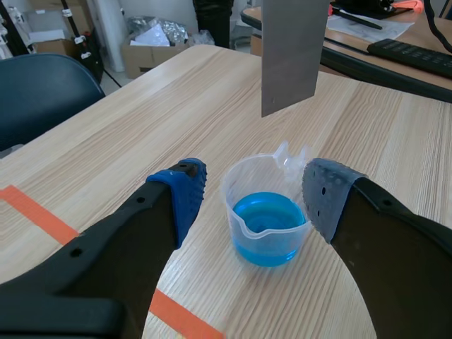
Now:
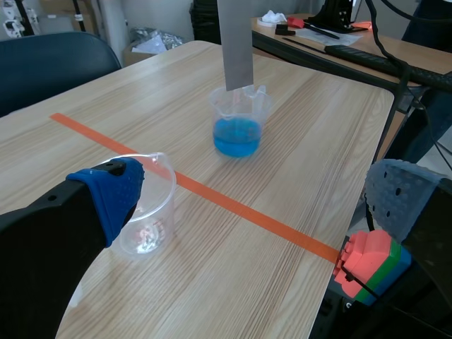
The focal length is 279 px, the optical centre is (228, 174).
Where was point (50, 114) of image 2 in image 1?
out of view
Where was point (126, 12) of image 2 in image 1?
[121, 0]
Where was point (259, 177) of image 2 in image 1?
[308, 307]
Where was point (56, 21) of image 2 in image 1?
[45, 16]
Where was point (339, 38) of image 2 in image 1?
[381, 28]
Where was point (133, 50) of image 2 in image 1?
[132, 43]
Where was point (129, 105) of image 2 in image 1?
[110, 163]
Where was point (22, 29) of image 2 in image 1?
[5, 32]
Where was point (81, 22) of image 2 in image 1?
[70, 18]
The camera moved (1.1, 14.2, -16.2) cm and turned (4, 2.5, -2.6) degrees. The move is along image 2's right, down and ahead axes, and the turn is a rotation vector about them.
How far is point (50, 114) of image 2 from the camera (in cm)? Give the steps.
In image 1: out of view, so can't triangulate
Depth by eye: about 50.9 cm
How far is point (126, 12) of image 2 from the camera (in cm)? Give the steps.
In image 1: (121, 0)
Lens distortion: small
Without the rotation = (121, 0) rotated by (-4, -2.5, 2.6) degrees = (119, 19)
Shift in x = 119 - 126 = -7 px, too small to triangulate
Depth by eye: about 230.2 cm
